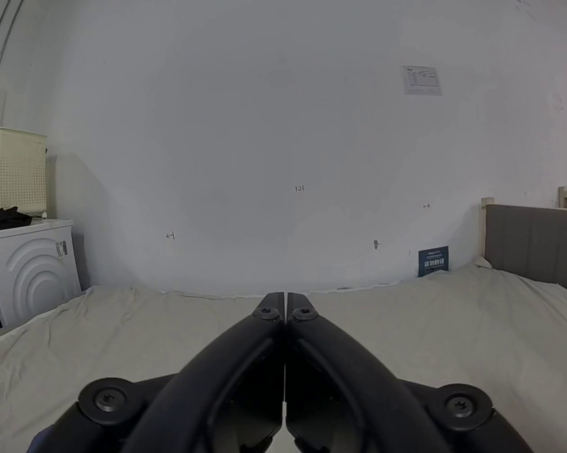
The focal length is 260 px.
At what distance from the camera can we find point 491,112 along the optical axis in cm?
102.3

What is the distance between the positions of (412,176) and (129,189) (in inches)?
55.83

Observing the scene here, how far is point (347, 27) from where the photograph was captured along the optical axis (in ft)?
3.279

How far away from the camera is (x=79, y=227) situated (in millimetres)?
1231

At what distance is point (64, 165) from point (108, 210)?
0.485m

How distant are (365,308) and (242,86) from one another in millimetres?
1094

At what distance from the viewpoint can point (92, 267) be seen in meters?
1.258

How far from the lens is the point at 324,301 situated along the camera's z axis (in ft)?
3.357

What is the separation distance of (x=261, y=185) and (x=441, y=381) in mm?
988

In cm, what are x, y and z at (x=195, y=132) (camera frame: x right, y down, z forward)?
(-42.2, -43.5, 111.5)

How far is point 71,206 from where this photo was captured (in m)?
1.215

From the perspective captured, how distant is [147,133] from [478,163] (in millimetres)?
1737

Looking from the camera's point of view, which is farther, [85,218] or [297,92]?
[85,218]

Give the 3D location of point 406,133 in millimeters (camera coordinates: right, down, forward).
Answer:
(589, -428, 1076)

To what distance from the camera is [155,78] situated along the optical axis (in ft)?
3.535

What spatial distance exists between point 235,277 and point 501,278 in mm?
1189

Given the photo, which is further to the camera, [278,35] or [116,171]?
[116,171]

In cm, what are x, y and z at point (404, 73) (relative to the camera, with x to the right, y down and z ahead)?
(61.1, -74.1, 102.8)

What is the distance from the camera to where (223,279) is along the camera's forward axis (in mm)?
1207

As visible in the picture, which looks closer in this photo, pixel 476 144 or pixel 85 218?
pixel 476 144

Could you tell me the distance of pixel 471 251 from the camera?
3.731 ft
